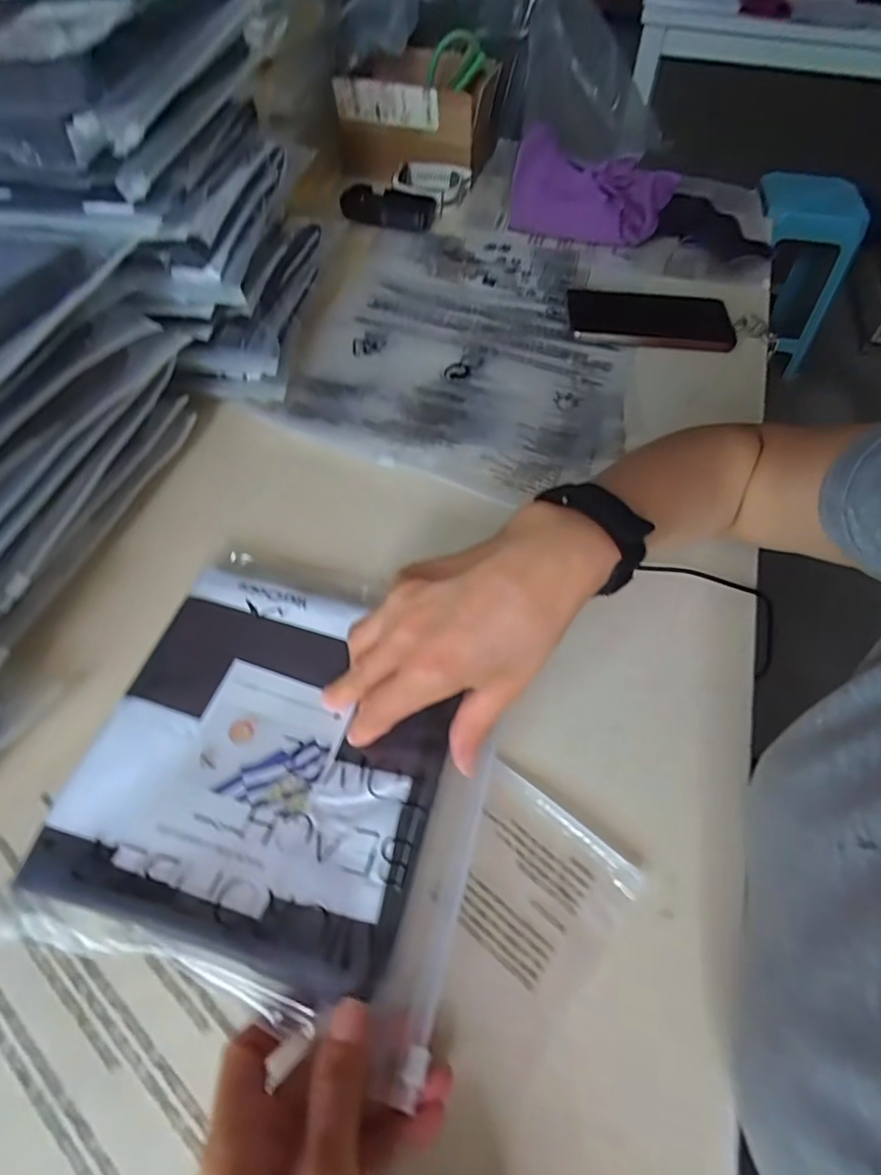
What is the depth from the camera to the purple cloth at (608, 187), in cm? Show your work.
Edge pixels: (513, 171), (658, 224)
Actual size across the view ≈ 19.0 cm
Apparent size = √((658 − 513)² + (224 − 171)²) = 154 px
Focal length ≈ 550 px
Distance = focal length × actual size ÷ apparent size = 550 × 19.0 ÷ 154 = 67.9 cm
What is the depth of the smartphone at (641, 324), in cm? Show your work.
Edge pixels: (568, 315), (734, 327)
Actual size across the view ≈ 16.7 cm
Apparent size = √((734 − 568)² + (327 − 315)²) = 166 px
Distance = focal length × actual size ÷ apparent size = 550 × 16.7 ÷ 166 = 55.3 cm
